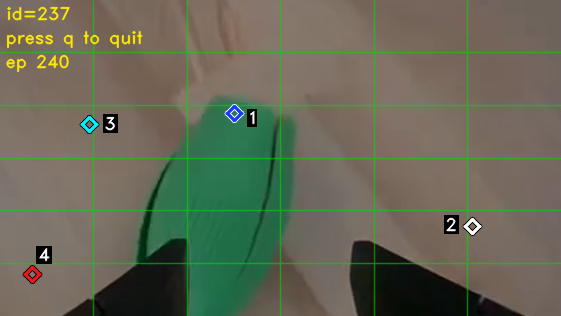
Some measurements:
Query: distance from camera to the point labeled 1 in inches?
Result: 6.3
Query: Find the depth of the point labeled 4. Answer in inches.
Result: 6.9
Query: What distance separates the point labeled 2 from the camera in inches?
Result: 8.4
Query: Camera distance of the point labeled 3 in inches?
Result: 7.5
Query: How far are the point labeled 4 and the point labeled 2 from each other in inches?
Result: 7.5
